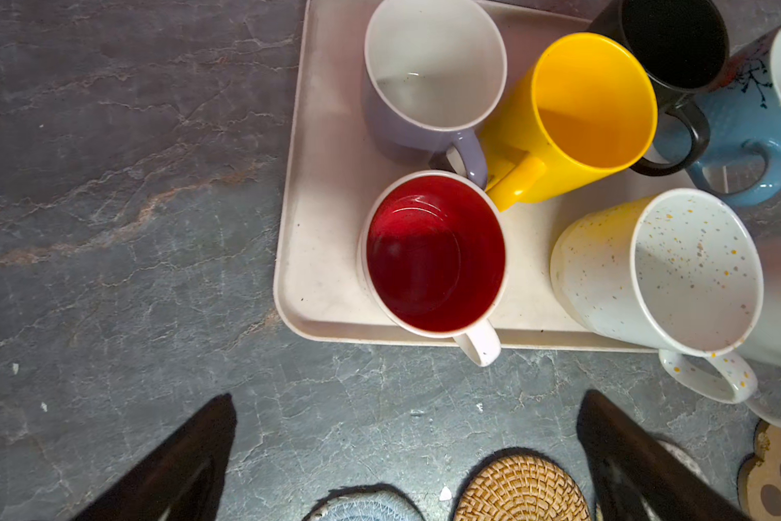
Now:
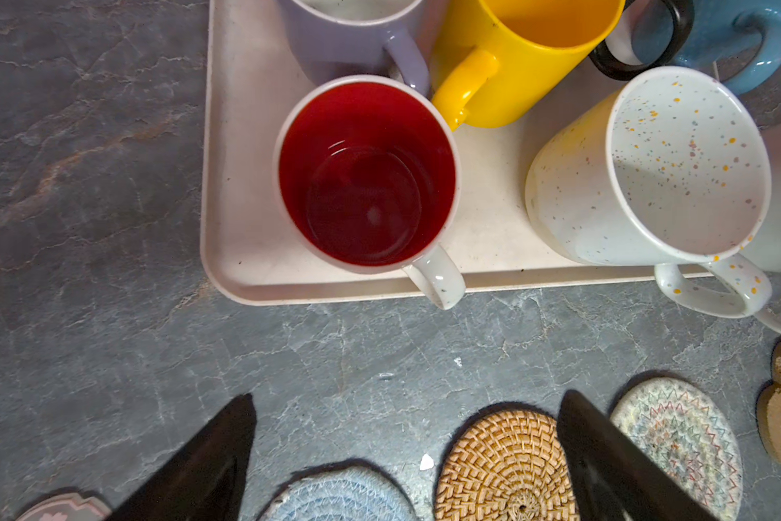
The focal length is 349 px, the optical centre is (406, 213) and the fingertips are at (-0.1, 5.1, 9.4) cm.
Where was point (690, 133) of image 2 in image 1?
[698, 238]
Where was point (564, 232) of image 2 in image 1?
[585, 307]
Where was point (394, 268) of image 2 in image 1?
[448, 333]
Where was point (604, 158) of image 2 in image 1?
[628, 260]
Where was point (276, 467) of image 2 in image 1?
[317, 484]
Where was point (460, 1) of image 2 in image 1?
[519, 111]
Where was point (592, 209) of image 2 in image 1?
[613, 298]
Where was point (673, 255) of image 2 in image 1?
[678, 348]
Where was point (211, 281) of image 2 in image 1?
[278, 314]
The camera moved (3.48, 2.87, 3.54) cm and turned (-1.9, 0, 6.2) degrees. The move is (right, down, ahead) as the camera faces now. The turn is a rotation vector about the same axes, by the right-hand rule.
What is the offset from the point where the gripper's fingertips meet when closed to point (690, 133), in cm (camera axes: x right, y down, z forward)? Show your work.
Same point in image 1: (698, 238)
Lens distortion: small, but non-square pixels can throw off triangulation
Estimated depth ≈ 19.6 cm
Right of the camera ≈ 16.0 cm
Down from the camera ≈ -4.2 cm
Offset = (right, down, depth) − fingertips = (16.0, -4.2, 19.6) − (-0.1, 5.1, 9.4) = (16.1, -9.3, 10.2) cm
Between the fingers? no
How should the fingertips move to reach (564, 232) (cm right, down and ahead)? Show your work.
Same point in image 1: (585, 307)
Lens distortion: small, but non-square pixels can throw off triangulation
Estimated depth ≈ 20.2 cm
Right of the camera = (x − centre x) × depth ÷ focal length = (564 − 406) × 20.2 ÷ 349 = 9.1 cm
Down from the camera = (y − centre y) × depth ÷ focal length = (232 − 213) × 20.2 ÷ 349 = 1.1 cm
Offset = (right, down, depth) − fingertips = (9.1, 1.1, 20.2) − (-0.1, 5.1, 9.4) = (9.2, -4.0, 10.8) cm
Between the fingers? no
